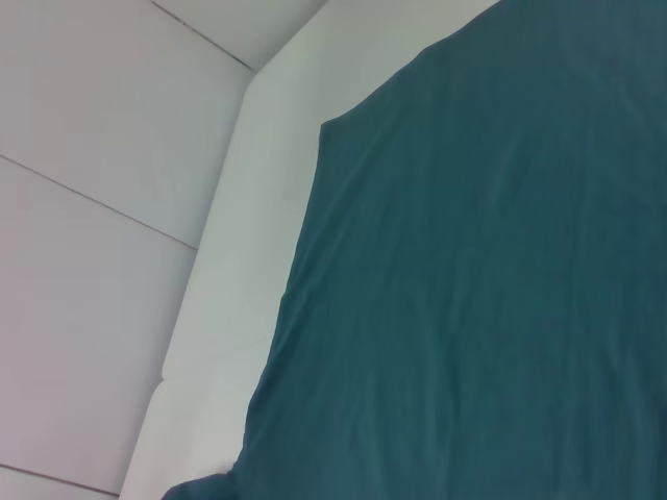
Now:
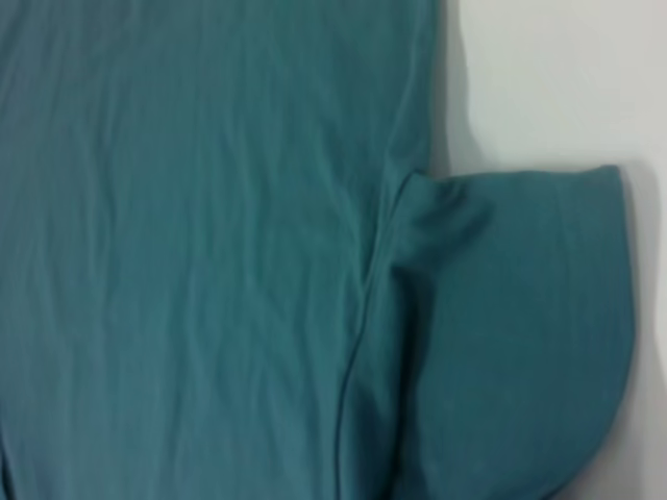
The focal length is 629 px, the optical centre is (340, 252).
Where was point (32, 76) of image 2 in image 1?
[370, 237]
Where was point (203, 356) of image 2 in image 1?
out of view
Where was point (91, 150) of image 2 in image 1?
[434, 324]
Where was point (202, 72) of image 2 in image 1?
[578, 279]
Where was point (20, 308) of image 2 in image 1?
[343, 462]
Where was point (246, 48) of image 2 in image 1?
[640, 267]
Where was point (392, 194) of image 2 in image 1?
out of view
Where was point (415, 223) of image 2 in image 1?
out of view
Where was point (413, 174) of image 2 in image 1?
out of view
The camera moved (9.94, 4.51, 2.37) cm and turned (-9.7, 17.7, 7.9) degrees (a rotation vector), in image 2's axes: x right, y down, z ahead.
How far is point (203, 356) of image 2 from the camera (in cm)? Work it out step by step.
Same point in image 1: out of view, so can't triangulate
Depth by eye ~ 32.3 cm
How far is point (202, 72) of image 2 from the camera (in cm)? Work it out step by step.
Same point in image 1: (578, 279)
Lens distortion: small
Without the rotation = (578, 279) rotated by (9.7, -17.7, -7.9) degrees = (369, 155)
Shift in x = 369 - 202 = 167 px
Pixels from centre = 369 - 340 = 29 px
Depth = (focal length * move right - pixels from centre * move ahead) / shift = (629 * 9.94 - 29 * 2.37) / 167 = (6252.26 - 68.73) / 167 = 6183.53 / 167 = 37.0 cm
